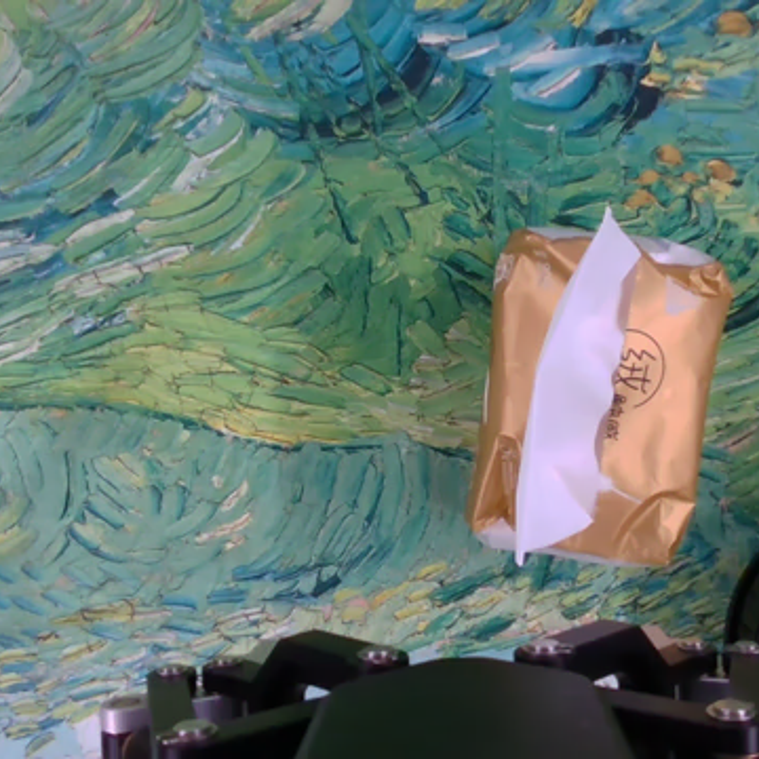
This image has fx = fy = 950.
Question: Sweeping your eyes across from the right edge, would the tan-yellow tissue pack be seen before or after the midpoint?
Answer: Before

Question: Should the camera pan left to bring the tan-yellow tissue pack to the centre of the shot?
Answer: No

